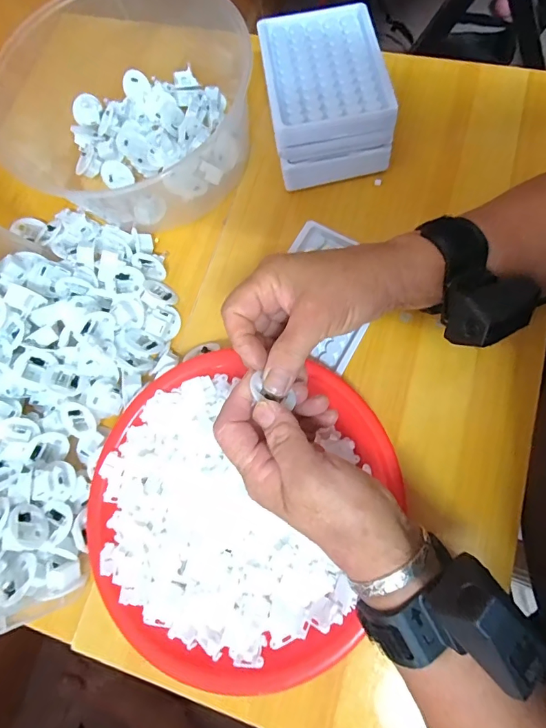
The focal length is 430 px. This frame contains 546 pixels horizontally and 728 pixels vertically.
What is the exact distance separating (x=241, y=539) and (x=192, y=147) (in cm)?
35.2

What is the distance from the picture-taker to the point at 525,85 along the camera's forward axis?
384 millimetres

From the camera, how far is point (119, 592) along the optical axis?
1.084 feet

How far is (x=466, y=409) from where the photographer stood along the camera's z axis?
0.339 metres

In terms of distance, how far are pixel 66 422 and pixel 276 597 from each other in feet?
0.696

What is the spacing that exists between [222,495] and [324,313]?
0.539ft

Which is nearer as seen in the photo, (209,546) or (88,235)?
(209,546)

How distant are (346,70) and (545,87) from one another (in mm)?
209

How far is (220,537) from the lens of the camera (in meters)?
0.334

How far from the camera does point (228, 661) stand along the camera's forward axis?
0.312 metres

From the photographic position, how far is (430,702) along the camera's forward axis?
0.245 meters

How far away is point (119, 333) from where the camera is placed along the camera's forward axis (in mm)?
382

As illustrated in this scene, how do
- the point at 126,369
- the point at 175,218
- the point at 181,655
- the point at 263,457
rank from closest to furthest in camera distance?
1. the point at 263,457
2. the point at 181,655
3. the point at 126,369
4. the point at 175,218

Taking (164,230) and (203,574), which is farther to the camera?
(164,230)

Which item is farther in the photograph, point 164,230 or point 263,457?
point 164,230

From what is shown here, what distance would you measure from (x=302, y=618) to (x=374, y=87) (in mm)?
405

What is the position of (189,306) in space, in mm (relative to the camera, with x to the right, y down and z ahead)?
(-76, -54, 394)

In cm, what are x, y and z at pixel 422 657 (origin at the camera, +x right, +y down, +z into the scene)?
(8.0, 15.5, 23.7)

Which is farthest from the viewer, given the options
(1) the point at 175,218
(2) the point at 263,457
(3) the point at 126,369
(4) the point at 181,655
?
(1) the point at 175,218

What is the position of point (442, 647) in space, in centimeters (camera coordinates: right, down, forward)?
(9.1, 15.0, 23.6)

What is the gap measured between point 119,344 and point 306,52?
0.980 feet

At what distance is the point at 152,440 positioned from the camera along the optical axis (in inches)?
13.71

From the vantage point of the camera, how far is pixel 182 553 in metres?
0.334
